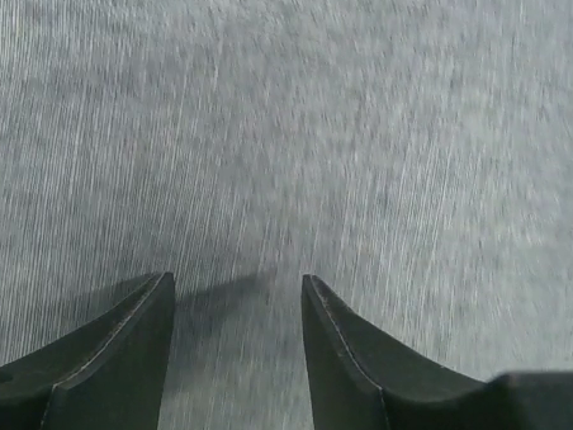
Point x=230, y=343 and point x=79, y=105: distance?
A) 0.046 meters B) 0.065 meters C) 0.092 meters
C
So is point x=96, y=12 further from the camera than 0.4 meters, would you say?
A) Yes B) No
B
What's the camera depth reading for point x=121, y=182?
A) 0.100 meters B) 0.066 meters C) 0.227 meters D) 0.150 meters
D
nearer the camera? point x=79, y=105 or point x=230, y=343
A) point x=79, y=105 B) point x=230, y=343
A
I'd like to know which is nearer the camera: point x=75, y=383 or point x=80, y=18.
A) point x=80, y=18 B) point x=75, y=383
B
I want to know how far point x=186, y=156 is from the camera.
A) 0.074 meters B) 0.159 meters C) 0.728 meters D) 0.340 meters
B
